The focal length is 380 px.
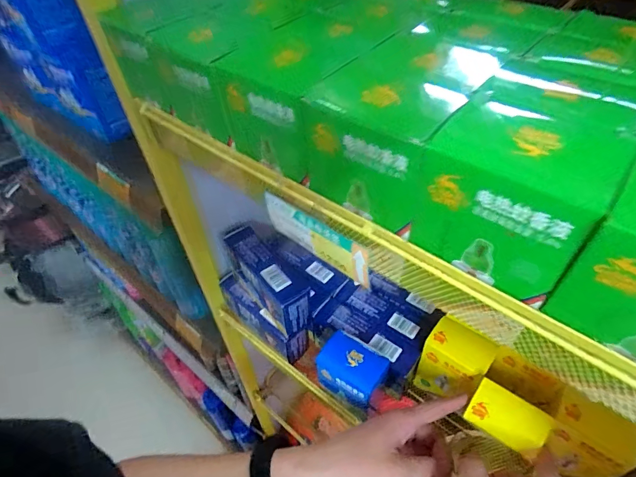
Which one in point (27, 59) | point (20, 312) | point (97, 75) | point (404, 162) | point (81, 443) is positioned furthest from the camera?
point (20, 312)

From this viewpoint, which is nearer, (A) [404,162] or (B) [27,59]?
(A) [404,162]

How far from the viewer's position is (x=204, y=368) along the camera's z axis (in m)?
1.054

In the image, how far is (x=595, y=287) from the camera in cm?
14.2

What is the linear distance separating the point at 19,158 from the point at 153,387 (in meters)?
1.030

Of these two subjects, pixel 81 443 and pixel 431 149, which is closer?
pixel 431 149

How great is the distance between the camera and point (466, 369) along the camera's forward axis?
40.1 cm

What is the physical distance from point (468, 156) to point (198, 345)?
0.736 metres

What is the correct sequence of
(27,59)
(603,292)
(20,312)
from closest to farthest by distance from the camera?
(603,292)
(27,59)
(20,312)

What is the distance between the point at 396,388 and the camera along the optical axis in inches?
18.48

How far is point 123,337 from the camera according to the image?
5.354ft

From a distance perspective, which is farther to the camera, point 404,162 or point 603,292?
point 404,162

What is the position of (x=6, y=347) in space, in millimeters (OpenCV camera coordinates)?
(-1244, 434, 1535)

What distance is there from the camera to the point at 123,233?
2.492ft

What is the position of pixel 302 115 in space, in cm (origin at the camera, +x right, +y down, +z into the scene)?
(-0.8, -6.2, 19.2)

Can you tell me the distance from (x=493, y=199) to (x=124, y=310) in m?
1.438

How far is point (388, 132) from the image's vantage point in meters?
0.163

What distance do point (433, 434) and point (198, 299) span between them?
515 millimetres

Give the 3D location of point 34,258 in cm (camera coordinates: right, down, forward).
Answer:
(-125.0, 8.8, 169.7)

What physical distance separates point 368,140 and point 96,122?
557 mm

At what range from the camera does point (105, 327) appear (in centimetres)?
161.4

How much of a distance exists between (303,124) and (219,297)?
0.377 m

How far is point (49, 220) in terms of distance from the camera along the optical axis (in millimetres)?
1239
